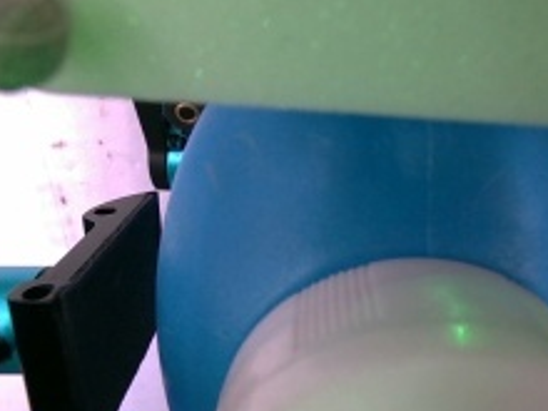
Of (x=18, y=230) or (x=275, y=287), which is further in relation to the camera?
(x=18, y=230)

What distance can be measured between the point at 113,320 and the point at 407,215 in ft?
0.165

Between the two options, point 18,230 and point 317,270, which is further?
point 18,230

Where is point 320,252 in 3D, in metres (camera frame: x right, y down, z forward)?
(0.005, 0.005, 0.062)

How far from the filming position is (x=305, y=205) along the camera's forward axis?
2.51 inches

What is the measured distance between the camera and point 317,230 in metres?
0.063

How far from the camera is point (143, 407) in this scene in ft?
1.160

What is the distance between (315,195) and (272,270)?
10 millimetres

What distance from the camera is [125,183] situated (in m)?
0.309

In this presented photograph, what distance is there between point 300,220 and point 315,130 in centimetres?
1.1

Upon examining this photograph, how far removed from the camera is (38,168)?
1.019ft

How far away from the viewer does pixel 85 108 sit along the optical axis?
299 mm

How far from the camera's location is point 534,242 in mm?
63

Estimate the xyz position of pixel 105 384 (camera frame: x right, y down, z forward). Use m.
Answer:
(-0.026, 0.028, 0.084)

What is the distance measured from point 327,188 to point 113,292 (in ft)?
0.139

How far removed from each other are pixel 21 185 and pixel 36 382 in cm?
26.4

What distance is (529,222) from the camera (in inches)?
2.49

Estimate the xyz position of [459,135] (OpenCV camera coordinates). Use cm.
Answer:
(2.2, -0.8, 6.2)

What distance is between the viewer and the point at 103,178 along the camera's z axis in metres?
0.310
